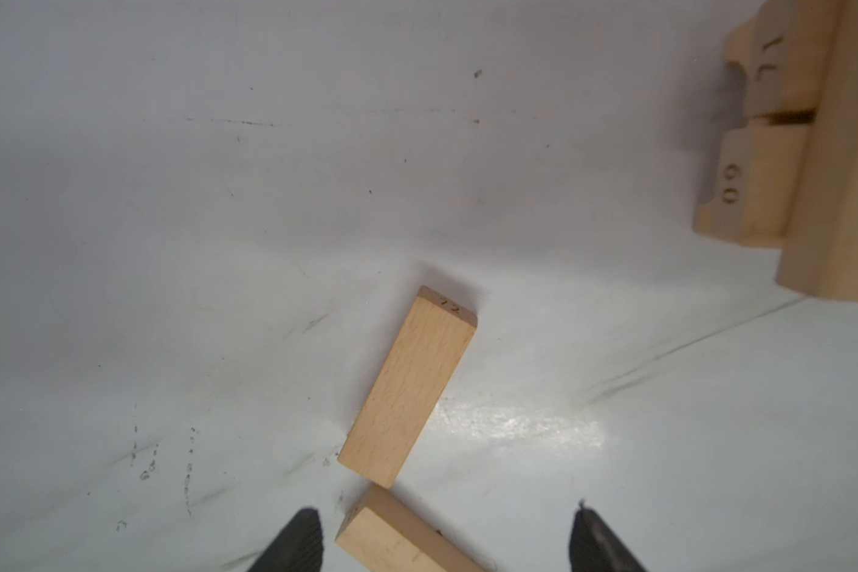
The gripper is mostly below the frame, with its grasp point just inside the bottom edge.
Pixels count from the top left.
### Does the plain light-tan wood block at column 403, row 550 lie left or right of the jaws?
Left

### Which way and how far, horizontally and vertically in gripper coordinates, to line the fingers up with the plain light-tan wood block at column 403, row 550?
1.6 cm to the left, 8.0 cm down

